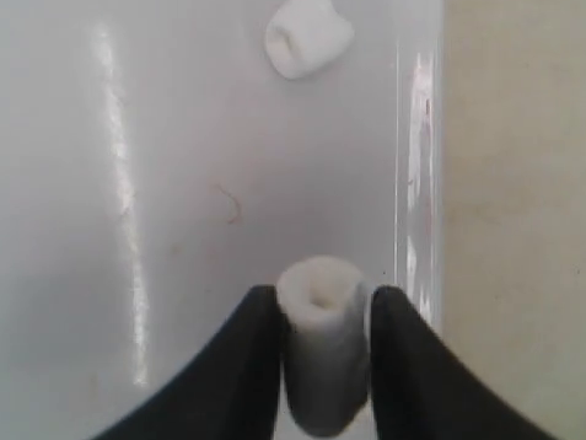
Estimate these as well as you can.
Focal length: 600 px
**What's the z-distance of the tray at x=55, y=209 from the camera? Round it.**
Around 6 inches

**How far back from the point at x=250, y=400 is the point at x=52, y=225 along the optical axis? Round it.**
Around 3 inches

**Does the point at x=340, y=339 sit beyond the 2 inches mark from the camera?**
Yep

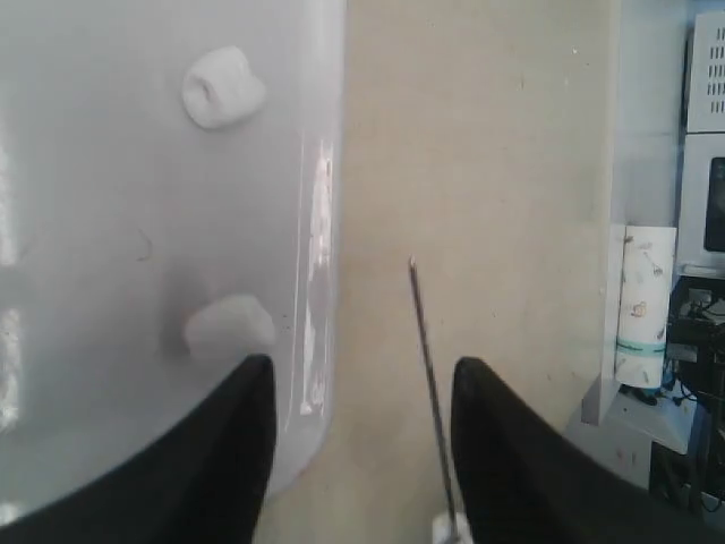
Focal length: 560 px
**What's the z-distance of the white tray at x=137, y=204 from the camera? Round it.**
Around 7 inches

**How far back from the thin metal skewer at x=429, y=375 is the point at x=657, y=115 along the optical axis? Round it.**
Around 27 inches

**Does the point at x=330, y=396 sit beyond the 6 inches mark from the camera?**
Yep

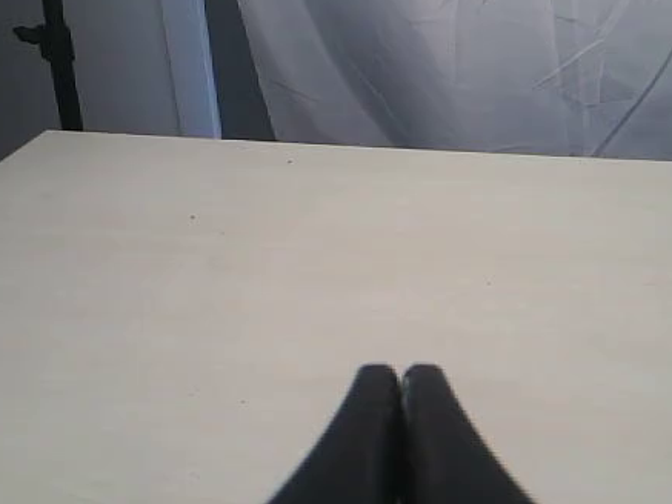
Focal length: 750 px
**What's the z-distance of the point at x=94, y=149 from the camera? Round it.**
Around 28 inches

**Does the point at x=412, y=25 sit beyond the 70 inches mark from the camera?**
Nope

